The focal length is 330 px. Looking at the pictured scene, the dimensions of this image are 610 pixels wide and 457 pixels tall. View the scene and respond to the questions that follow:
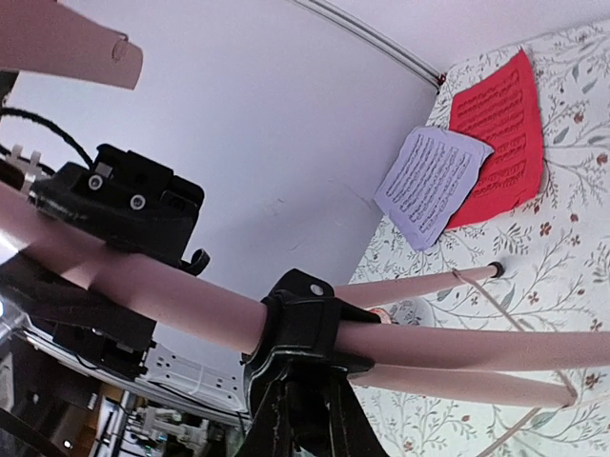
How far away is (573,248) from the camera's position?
0.829 feet

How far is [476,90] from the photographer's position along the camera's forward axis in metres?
0.509

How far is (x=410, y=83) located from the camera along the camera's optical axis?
2.337 feet

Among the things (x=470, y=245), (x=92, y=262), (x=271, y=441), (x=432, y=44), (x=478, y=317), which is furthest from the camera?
(x=432, y=44)

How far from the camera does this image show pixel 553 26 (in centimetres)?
33.7

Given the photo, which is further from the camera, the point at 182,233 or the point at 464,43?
the point at 464,43

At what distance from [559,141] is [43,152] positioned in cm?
95.3

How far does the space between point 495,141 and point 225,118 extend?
517mm

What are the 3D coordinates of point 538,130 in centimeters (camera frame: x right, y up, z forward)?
(30.6, 12.6, 33.9)

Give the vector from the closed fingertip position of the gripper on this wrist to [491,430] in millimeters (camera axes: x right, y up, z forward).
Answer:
(188, -156, 156)

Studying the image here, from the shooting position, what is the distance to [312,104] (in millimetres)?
678

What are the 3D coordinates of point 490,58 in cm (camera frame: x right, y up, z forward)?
(35.3, 32.3, 49.7)

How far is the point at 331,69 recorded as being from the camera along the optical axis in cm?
67.0

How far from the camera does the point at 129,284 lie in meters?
0.087

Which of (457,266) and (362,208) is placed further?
(362,208)

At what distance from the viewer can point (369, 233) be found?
76.4cm

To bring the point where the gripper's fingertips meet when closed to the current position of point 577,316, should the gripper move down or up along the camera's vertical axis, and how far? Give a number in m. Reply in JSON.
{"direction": "down", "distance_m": 0.032}

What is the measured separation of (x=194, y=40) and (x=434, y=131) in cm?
53.9

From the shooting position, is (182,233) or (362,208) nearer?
(182,233)

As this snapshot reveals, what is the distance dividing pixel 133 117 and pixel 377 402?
711 mm

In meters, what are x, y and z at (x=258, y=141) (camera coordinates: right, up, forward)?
(-0.101, 0.181, 0.671)

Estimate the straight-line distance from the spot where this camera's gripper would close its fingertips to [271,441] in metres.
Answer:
0.034

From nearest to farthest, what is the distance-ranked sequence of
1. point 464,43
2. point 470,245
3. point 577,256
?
point 577,256 → point 470,245 → point 464,43

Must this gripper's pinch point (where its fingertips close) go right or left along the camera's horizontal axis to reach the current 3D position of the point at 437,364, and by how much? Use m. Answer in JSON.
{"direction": "right", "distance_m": 0.039}

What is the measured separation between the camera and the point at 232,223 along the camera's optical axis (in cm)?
69.2

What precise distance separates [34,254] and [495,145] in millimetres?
521

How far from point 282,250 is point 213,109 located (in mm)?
347
